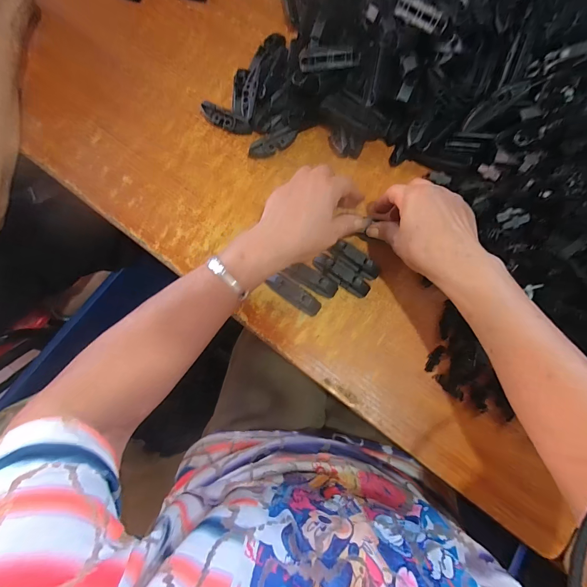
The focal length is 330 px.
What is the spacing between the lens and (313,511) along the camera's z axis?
271mm

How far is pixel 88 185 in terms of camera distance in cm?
41.3

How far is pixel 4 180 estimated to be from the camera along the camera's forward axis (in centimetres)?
40.6

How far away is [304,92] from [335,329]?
298mm

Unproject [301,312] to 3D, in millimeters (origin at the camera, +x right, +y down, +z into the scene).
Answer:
(9, 23, 383)

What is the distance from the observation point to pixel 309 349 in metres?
0.374

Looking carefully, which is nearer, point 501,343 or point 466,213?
point 501,343

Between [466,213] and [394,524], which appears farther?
[466,213]

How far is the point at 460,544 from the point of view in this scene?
262 mm

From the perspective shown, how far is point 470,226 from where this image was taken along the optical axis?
300 millimetres

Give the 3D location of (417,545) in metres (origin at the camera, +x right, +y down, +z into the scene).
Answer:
(0.098, 0.198, 0.257)

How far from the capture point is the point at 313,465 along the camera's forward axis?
361mm

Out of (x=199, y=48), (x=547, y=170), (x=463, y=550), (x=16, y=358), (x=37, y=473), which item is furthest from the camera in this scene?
(x=16, y=358)

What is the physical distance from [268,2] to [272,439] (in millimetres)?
620

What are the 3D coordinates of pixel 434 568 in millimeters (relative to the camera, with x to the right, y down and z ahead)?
(103, 202, 239)

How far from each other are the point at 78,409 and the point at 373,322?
292mm

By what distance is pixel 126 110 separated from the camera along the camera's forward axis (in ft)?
1.442

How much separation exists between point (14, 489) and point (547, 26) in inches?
24.52

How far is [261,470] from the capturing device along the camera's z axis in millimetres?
360

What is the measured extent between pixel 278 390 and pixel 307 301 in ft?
0.539

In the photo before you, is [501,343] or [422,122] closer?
[501,343]

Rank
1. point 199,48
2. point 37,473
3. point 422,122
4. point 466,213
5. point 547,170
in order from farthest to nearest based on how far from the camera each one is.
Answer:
point 199,48 → point 422,122 → point 547,170 → point 466,213 → point 37,473

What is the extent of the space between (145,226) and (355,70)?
1.063ft
